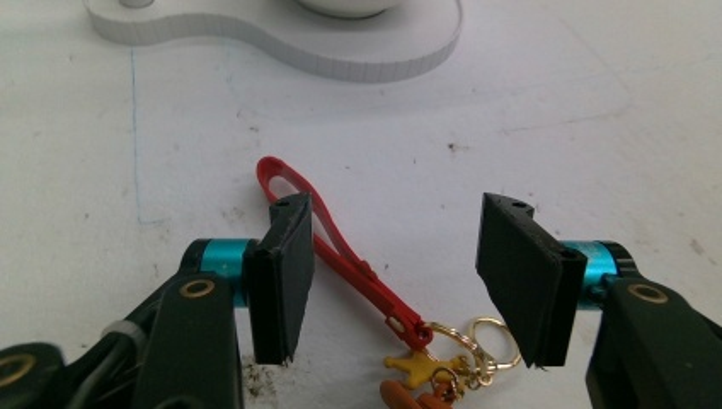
Input: How far is the keychain strap near (332,247) from where the picture was taken?
Output: 171 mm
Input: Point (116,172) is how far from the camera?
Output: 178 mm
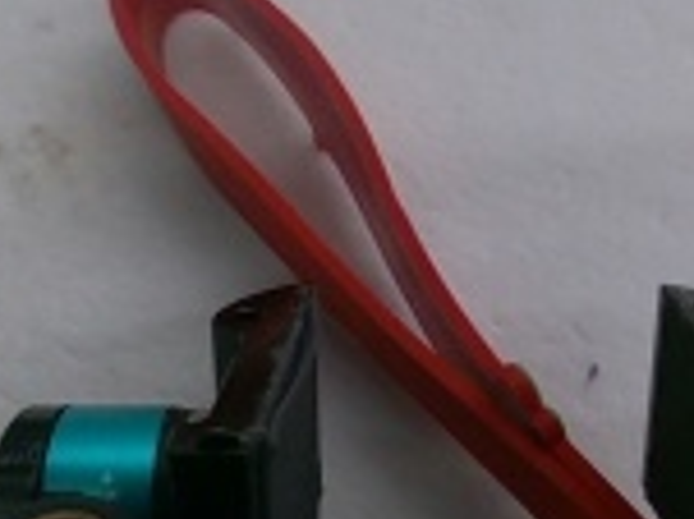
Input: How far is the red looped strap near (337,204) from where the picture was taken?
Output: 130 mm
Input: Point (457,319) is how far from the camera?
Output: 118 mm
